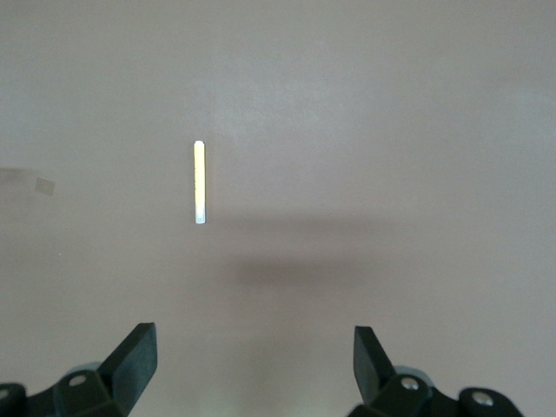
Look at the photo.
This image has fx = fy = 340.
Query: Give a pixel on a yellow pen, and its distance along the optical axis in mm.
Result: (198, 182), 543 mm
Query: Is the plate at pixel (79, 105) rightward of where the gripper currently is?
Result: not in the image
